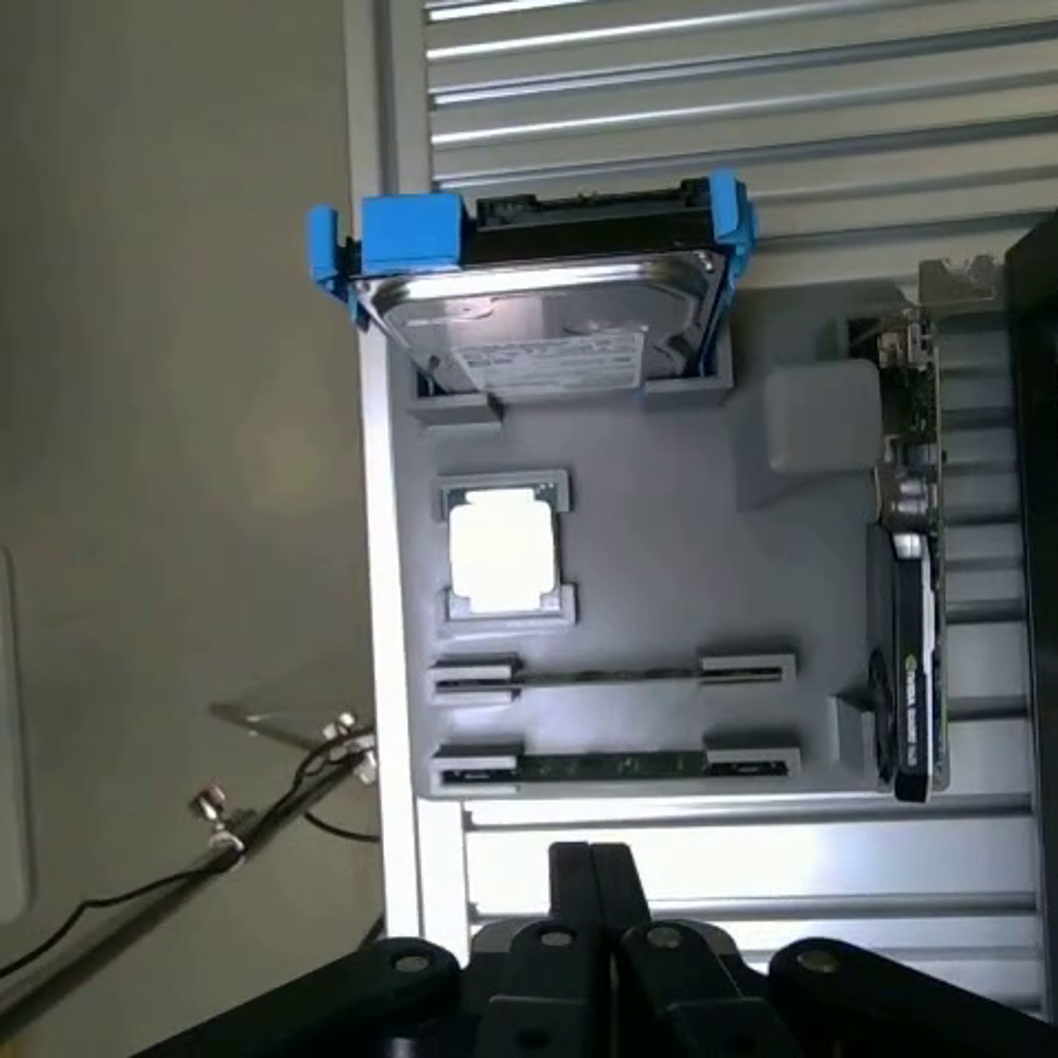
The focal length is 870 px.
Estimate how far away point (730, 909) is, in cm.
36.3
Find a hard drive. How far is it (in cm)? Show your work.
Position in the image: (532, 298)
Endpoints: (352, 306), (736, 278)
Span in pixels = sqrt((736 - 352)**2 + (306 - 278)**2) = 385 px
True span ~ 10.8 cm
Depth = focal length * true span / span in pixels = 870 * 10.8 / 385 = 24.4 cm
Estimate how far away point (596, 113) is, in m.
0.381
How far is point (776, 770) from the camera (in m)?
0.332
